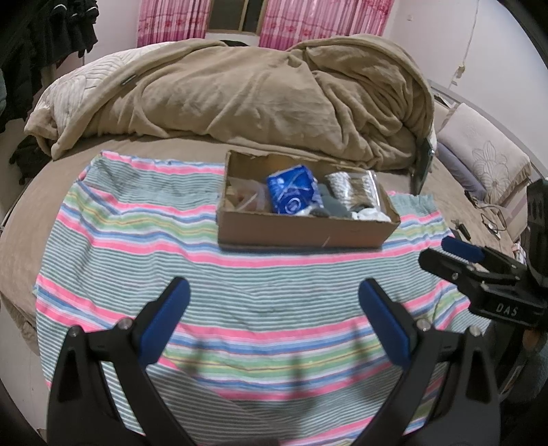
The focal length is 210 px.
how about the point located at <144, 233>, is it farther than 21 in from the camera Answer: No
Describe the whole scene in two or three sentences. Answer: An open cardboard box with several packets inside sits on a bed covered by a striped sheet in pale grey, pink, green and blue. A rumpled tan blanket lies behind it, with pink curtains at the back and a pillow on the right. Black gripper parts show along the bottom and right edges.
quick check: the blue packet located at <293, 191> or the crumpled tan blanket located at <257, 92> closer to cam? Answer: blue packet
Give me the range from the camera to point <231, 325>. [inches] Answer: 8.1
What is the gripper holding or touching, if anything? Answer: Nothing that can be seen.
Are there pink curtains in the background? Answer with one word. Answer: Yes
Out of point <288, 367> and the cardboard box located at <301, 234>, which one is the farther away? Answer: cardboard box located at <301, 234>
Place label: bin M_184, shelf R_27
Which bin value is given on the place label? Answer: The bin value is M_184.
